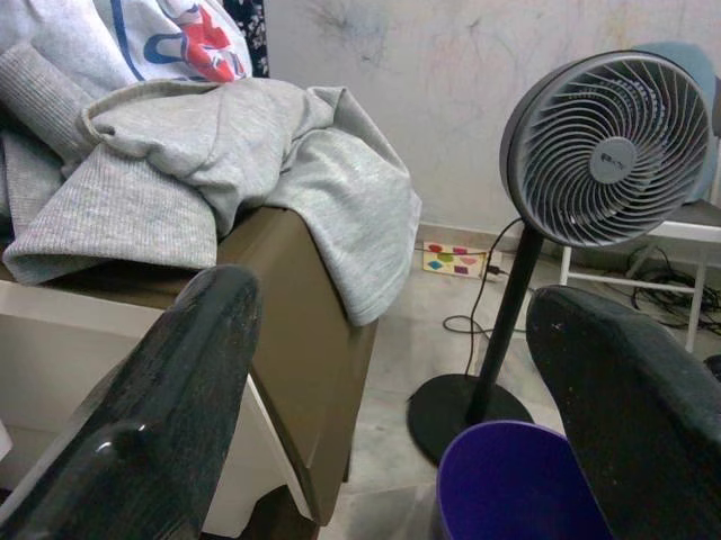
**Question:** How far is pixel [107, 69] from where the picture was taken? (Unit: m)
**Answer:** ~0.289 metres

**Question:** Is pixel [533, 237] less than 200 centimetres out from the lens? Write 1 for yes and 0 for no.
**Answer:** 1

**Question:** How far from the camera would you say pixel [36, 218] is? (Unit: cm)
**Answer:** ~18.7 centimetres

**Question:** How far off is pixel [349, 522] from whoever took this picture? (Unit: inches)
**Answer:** ~33.9 inches

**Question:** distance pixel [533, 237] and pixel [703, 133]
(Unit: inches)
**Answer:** ~10.8 inches

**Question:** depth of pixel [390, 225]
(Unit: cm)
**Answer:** ~37.7 centimetres

